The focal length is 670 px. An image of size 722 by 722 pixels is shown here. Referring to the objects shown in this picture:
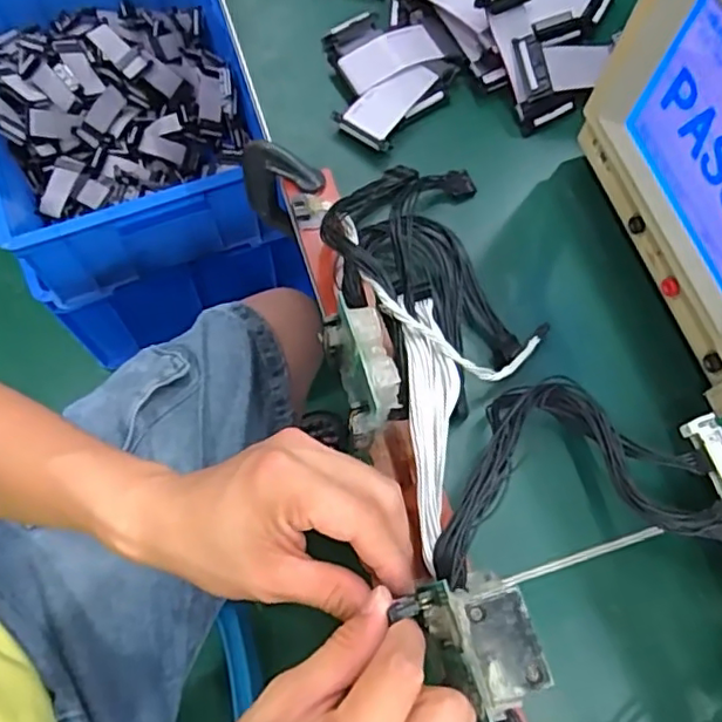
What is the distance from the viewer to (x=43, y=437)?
35.5 cm

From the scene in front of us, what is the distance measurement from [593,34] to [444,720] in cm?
46.5

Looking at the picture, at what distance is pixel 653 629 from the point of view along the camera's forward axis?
1.143 feet

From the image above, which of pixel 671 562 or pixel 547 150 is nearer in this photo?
pixel 671 562

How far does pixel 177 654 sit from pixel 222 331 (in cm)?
27.9

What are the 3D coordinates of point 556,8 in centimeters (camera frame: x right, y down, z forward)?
(14.2, -25.7, 48.6)

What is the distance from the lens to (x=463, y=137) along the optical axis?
454 millimetres

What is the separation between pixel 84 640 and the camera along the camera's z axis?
463 millimetres

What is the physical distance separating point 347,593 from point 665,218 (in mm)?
271

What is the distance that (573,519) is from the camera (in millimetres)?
367

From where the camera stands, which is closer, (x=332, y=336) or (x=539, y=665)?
(x=539, y=665)

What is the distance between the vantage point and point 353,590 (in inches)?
12.04

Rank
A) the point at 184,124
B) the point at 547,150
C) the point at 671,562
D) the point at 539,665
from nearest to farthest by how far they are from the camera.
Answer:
the point at 539,665 < the point at 671,562 < the point at 547,150 < the point at 184,124

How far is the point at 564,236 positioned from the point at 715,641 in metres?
0.248

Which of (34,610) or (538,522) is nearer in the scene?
(538,522)

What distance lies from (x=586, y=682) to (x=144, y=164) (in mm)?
833

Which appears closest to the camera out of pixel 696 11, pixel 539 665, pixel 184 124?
pixel 539 665

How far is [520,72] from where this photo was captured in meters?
0.445

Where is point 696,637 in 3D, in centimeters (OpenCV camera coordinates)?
(17.5, 14.4, 34.7)

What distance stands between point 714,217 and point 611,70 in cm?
10.1

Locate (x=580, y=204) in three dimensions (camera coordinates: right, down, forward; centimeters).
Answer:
(14.4, -10.2, 43.6)

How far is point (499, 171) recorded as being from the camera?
1.459 ft

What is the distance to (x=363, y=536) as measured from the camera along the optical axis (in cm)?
29.7
